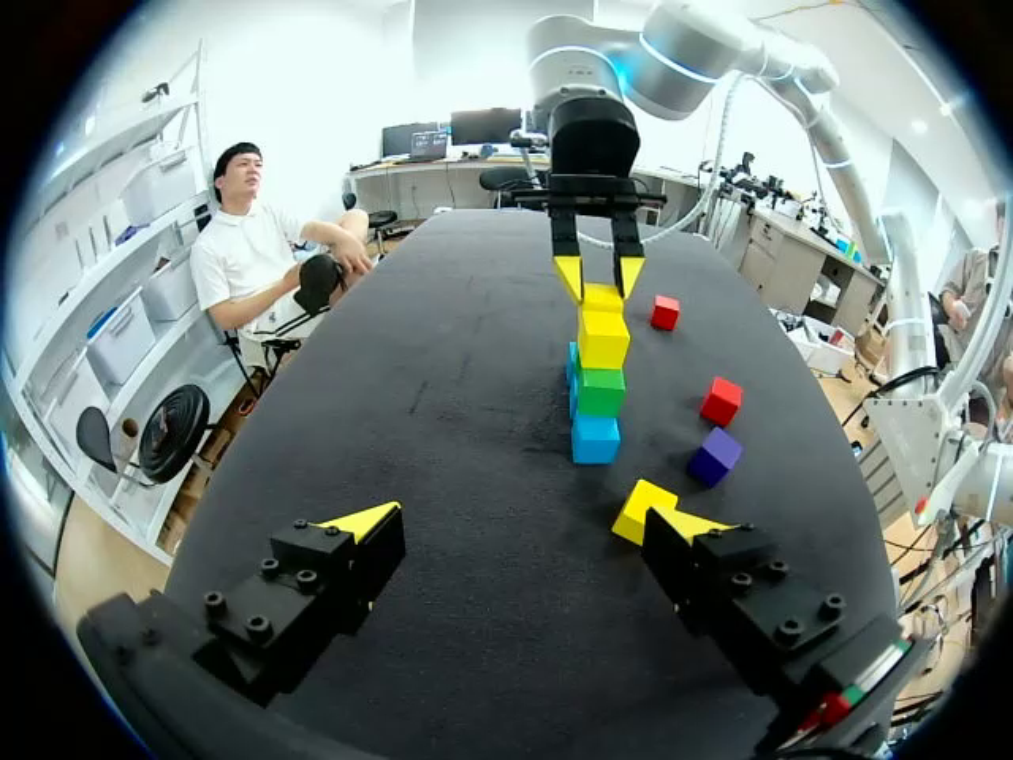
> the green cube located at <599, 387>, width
Best guess: 1.3 in.
